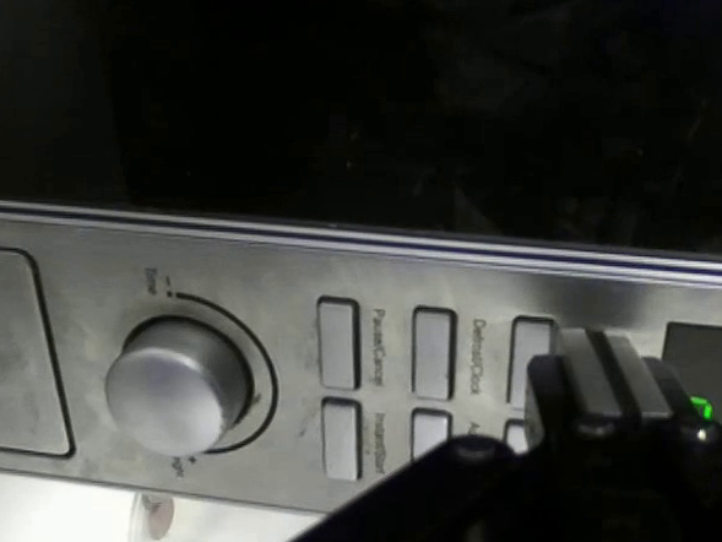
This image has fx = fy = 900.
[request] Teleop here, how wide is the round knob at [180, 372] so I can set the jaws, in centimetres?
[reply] Around 2.8 cm, I'd say.
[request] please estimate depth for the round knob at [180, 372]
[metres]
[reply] 0.195 m from the camera.
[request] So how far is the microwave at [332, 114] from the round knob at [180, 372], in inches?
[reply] They're about 2.6 in apart.
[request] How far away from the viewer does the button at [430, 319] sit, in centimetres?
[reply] Somewhere near 19.2 cm.
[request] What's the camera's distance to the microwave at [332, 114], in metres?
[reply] Close to 0.177 m.
